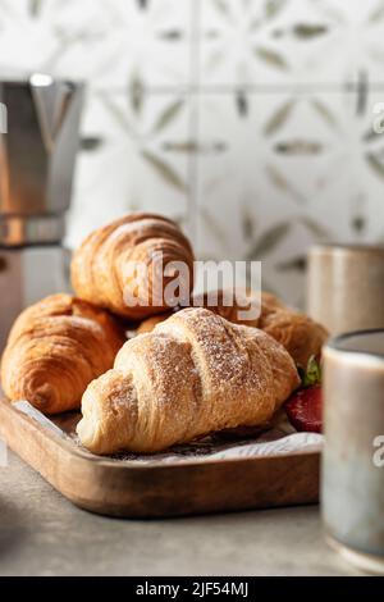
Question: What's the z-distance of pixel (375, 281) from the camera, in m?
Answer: Pixel (375, 281) sits about 1.123 meters away.

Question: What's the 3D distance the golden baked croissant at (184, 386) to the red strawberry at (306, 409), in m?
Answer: My estimate is 0.088 meters.

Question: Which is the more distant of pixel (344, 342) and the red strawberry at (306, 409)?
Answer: Looks like the red strawberry at (306, 409).

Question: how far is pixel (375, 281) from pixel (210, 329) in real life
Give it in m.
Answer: roughly 0.281 meters

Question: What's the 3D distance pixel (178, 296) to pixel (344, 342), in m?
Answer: Best guess: 0.242 meters.

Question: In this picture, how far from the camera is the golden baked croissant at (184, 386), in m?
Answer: I'd estimate 0.850 meters.

